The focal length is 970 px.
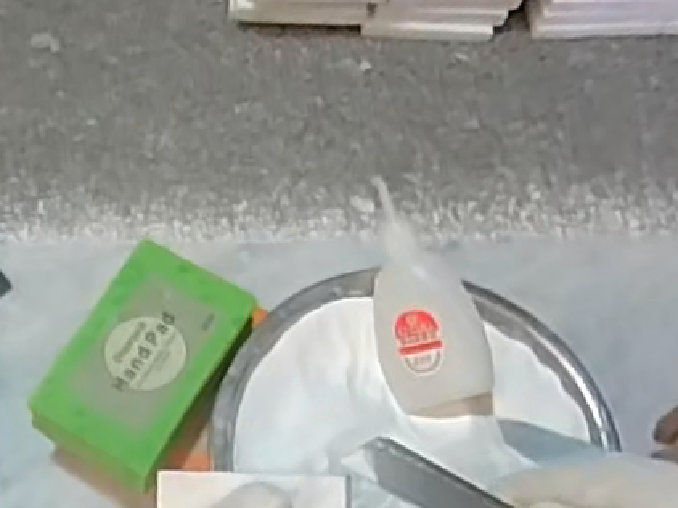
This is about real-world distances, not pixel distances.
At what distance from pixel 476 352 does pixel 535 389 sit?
0.130 ft

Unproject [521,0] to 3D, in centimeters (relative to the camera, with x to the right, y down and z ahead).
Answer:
(10.0, -14.3, 60.1)

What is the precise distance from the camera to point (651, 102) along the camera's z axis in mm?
615

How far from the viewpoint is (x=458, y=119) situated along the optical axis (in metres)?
0.578

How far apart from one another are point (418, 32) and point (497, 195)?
0.390 ft

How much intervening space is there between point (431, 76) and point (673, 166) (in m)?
0.141

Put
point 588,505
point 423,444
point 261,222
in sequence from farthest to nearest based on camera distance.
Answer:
1. point 261,222
2. point 423,444
3. point 588,505

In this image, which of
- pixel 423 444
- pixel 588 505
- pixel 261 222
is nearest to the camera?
pixel 588 505

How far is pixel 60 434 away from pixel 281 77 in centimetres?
27.1

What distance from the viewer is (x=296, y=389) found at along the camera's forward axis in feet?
1.395

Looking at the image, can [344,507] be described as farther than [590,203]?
No

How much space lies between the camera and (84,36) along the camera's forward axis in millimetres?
569

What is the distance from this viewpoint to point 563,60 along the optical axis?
61.7cm

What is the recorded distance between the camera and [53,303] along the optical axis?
0.464m

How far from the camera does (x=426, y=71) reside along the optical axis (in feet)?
1.944

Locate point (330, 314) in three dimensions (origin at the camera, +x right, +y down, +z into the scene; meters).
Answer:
(-0.005, 0.027, 0.440)

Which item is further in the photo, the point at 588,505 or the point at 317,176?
the point at 317,176

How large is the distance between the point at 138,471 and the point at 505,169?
28.6 centimetres

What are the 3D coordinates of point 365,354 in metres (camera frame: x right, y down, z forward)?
(0.011, 0.045, 0.442)

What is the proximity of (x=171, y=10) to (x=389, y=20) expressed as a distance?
0.129m

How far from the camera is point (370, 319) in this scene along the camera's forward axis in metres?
0.444

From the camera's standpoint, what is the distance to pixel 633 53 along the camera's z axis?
2.063ft

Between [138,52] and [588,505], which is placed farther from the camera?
[138,52]
